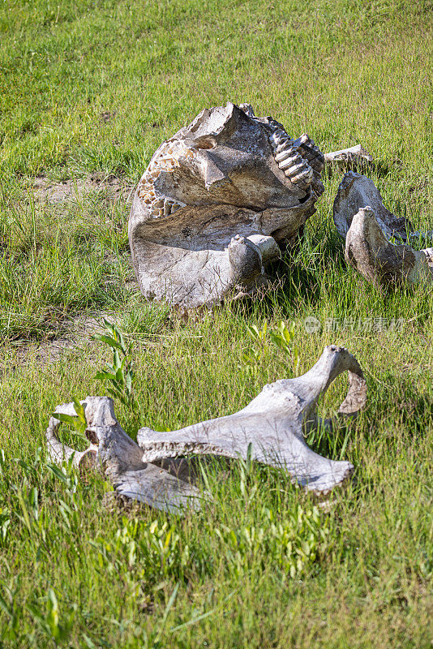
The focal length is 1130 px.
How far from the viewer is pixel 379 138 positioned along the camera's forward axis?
12148 millimetres

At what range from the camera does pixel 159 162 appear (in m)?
8.04

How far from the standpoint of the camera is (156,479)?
4.73 metres

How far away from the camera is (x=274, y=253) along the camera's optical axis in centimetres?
805

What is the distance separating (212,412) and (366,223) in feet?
5.92

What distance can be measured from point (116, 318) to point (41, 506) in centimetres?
413

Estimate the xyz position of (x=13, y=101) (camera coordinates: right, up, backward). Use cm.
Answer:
(-301, 330, -1677)

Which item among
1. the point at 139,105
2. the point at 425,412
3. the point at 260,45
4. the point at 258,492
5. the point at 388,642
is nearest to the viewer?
the point at 388,642

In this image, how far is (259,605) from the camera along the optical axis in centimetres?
378

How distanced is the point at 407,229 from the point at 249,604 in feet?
18.5

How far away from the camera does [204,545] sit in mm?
4309

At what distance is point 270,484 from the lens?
15.8 ft

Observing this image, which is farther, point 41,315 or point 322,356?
point 41,315

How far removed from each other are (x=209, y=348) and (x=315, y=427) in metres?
2.21

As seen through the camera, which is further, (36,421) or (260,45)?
(260,45)

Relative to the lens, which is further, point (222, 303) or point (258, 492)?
point (222, 303)

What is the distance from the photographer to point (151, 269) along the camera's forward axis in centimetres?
858

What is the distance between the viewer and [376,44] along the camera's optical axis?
16797 mm

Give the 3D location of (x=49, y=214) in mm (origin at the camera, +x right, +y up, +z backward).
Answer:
(-1706, 1125, -11586)

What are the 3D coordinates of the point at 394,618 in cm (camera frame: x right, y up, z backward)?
(57, -93, -359)

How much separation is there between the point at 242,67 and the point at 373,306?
10.2m

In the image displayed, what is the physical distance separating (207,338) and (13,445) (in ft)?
6.41

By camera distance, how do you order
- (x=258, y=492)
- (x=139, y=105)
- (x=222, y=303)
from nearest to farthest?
(x=258, y=492) → (x=222, y=303) → (x=139, y=105)
